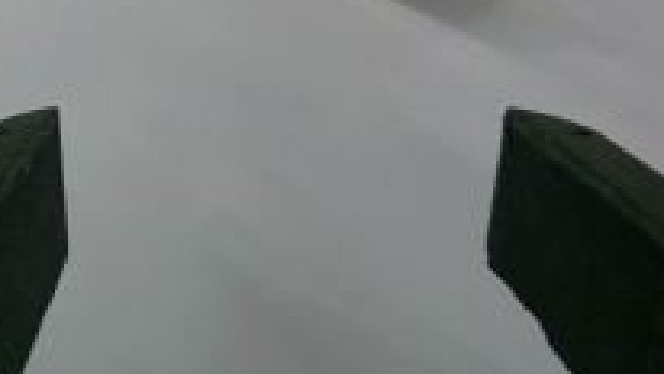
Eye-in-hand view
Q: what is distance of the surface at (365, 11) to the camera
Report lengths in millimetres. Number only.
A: 193
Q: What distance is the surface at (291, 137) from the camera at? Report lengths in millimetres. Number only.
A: 170
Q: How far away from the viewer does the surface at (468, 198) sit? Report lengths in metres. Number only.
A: 0.174
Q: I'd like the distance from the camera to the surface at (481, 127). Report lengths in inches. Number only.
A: 7.2
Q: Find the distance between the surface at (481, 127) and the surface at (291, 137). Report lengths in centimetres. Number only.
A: 4.9
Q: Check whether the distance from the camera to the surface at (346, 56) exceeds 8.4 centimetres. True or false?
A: true
